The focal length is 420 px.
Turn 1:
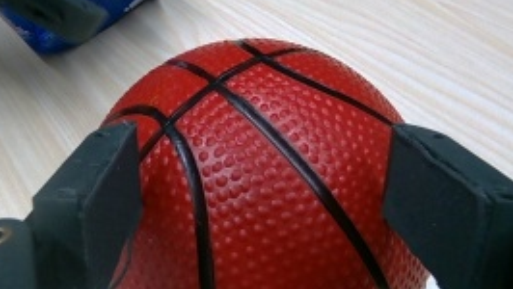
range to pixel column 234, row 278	3.7 in
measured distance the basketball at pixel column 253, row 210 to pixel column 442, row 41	10.7 in
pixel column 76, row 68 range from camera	11.3 in
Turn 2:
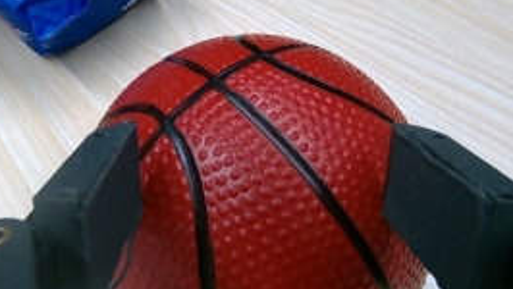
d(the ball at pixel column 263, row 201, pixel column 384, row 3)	11.1 in
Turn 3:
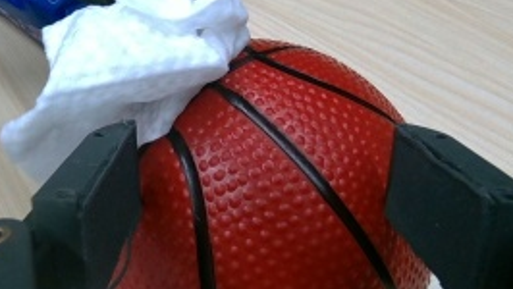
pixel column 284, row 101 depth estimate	3.8 in
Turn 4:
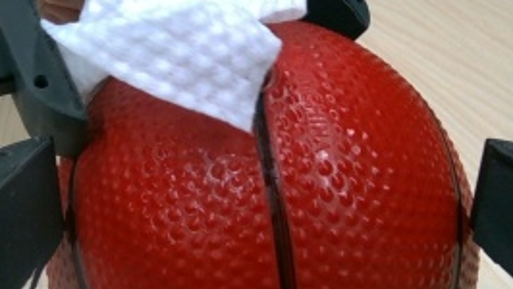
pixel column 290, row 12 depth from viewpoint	3.7 in
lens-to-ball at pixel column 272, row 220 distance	2.9 in
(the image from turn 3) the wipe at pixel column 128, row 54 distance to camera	4.3 in
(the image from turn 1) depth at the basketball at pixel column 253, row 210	3.7 in
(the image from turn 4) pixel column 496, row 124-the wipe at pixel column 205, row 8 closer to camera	the wipe at pixel column 205, row 8
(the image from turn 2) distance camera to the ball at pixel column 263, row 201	3.6 in
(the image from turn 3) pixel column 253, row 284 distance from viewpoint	3.4 in
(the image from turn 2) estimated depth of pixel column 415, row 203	3.4 in
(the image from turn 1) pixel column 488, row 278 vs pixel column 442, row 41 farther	pixel column 442, row 41
